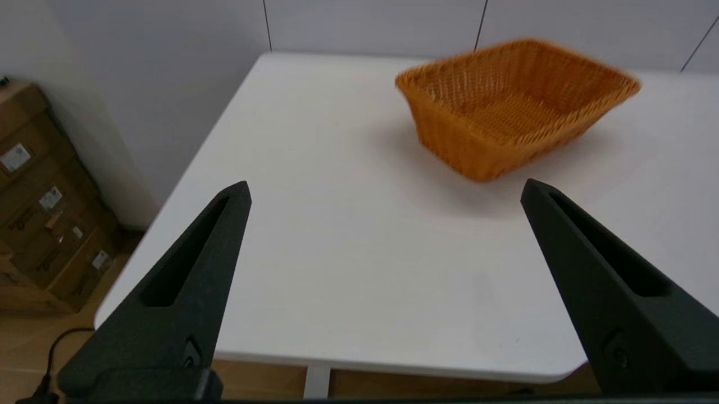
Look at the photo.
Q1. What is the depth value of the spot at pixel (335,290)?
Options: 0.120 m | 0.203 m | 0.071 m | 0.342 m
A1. 0.342 m

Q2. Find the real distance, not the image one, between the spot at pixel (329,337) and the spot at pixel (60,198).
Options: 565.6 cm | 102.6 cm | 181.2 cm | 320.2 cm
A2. 102.6 cm

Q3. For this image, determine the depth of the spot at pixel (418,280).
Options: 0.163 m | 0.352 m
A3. 0.352 m

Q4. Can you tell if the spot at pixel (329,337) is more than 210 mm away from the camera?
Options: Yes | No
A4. Yes

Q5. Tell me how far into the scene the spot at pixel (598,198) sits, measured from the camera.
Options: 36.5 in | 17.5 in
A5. 17.5 in

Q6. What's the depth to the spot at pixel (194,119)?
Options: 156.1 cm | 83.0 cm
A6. 83.0 cm

